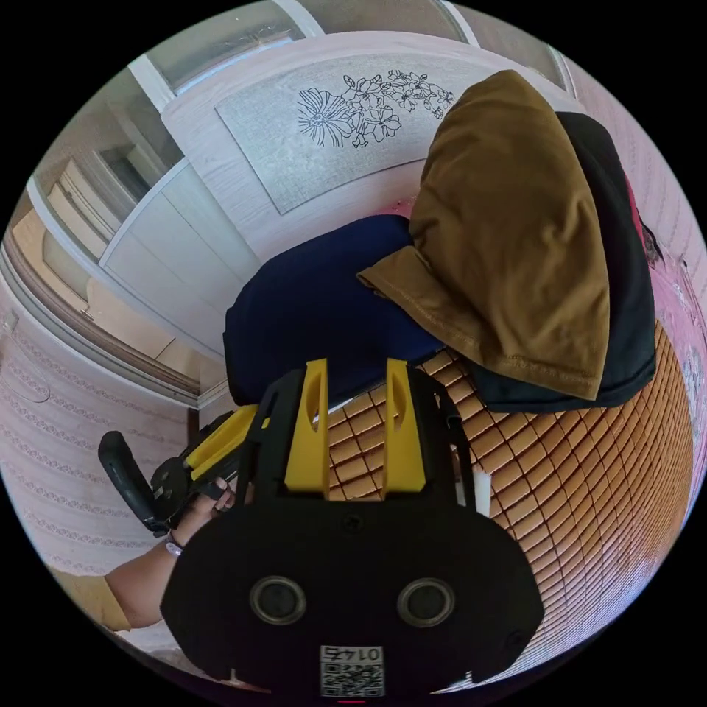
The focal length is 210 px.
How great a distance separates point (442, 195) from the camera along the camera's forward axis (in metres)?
0.14

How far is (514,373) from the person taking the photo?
0.417 ft

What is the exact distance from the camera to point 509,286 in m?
0.11
